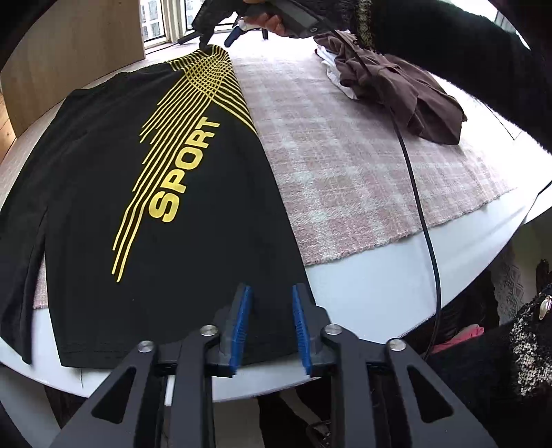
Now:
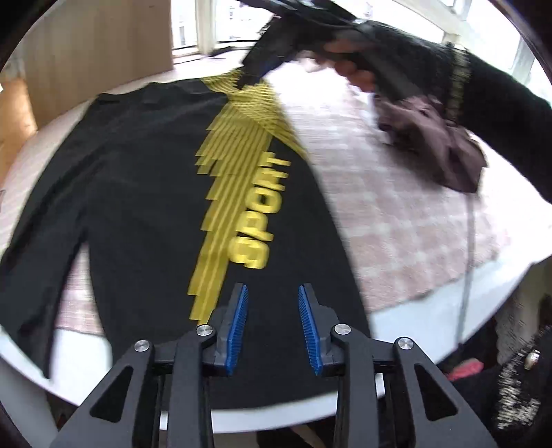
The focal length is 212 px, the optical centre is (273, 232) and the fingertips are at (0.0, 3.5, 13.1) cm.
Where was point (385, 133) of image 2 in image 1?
[349, 89]
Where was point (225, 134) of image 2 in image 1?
[171, 105]
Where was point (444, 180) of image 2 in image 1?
[420, 131]
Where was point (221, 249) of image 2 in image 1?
[144, 205]
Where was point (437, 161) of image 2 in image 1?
[408, 110]
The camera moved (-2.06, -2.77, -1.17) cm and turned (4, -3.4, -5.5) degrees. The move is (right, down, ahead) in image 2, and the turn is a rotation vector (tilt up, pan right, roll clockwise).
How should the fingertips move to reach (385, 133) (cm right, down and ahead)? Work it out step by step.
In image 1: (349, 89)
Lens distortion: too large to triangulate
Estimated depth ≈ 23.1 cm
Right of the camera ≈ 14.9 cm
Down from the camera ≈ -13.2 cm
From the fingertips = (right, down, depth) - fingertips = (14.9, -13.2, 23.1) - (0.0, 3.5, 13.1) = (14.9, -16.7, 10.0) cm
Between the fingers? no
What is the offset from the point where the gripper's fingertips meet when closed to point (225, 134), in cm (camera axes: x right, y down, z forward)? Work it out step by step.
In image 1: (171, 105)
Lens distortion: too large to triangulate
Estimated depth ≈ 21.3 cm
Right of the camera ≈ -5.4 cm
Down from the camera ≈ -11.0 cm
From the fingertips = (right, down, depth) - fingertips = (-5.4, -11.0, 21.3) - (0.0, 3.5, 13.1) = (-5.4, -14.5, 8.2) cm
Between the fingers? no
